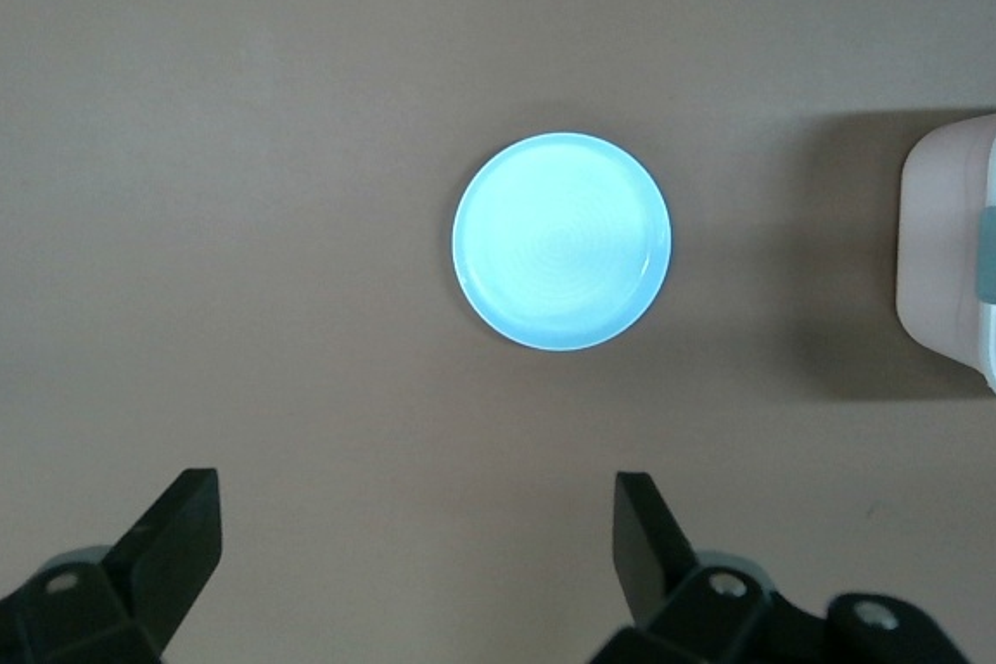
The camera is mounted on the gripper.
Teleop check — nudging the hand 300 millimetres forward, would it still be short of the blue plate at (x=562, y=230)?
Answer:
Yes
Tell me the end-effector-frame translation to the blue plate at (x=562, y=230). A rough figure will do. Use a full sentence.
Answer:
The TCP reaches the blue plate at (x=562, y=230) after a tool-frame translation of 10 centimetres to the right, 5 centimetres up and 43 centimetres forward.
